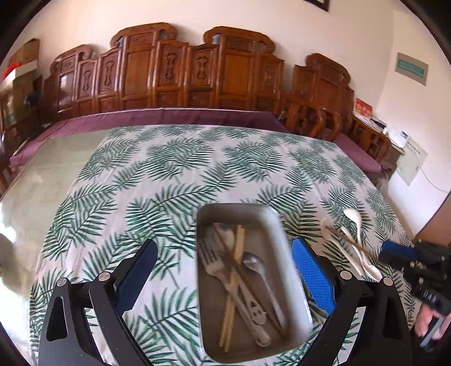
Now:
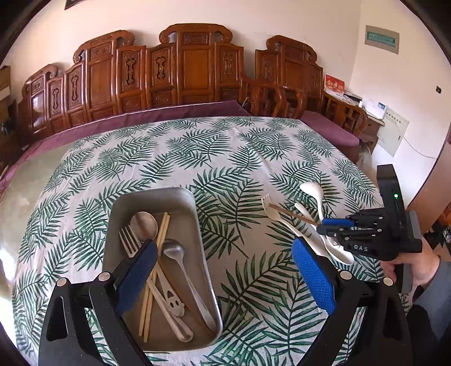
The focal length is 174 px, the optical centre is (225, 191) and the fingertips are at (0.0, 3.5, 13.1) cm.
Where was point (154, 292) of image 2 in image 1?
[237, 303]
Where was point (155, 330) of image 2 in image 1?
[235, 338]
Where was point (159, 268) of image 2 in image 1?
[240, 279]
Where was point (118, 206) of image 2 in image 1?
[200, 216]
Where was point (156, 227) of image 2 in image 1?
[233, 240]
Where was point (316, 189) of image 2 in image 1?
[356, 215]
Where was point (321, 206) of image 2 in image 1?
[359, 231]
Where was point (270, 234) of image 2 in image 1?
[325, 252]
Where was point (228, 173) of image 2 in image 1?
[287, 191]
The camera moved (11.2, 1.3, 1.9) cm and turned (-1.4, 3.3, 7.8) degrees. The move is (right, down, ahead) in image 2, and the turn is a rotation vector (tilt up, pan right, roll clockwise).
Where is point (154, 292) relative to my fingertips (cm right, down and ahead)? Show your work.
Match in image 1: (237, 303)
Lens distortion: too large to triangulate
Estimated depth ≈ 17.7 cm
Right of the camera ≈ -8.8 cm
Down from the camera ≈ 12.7 cm
From the fingertips = (right, down, depth) - fingertips = (-8.8, 12.7, 17.7) - (0.0, 3.5, 13.1) = (-8.8, 9.2, 4.6) cm
Between the fingers? no
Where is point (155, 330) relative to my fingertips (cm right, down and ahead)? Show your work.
Match in image 1: (235, 338)
Lens distortion: too large to triangulate
Estimated depth ≈ 14.4 cm
Right of the camera ≈ -8.3 cm
Down from the camera ≈ 16.5 cm
From the fingertips = (right, down, depth) - fingertips = (-8.3, 16.5, 14.4) - (0.0, 3.5, 13.1) = (-8.3, 13.0, 1.3) cm
Between the fingers? no
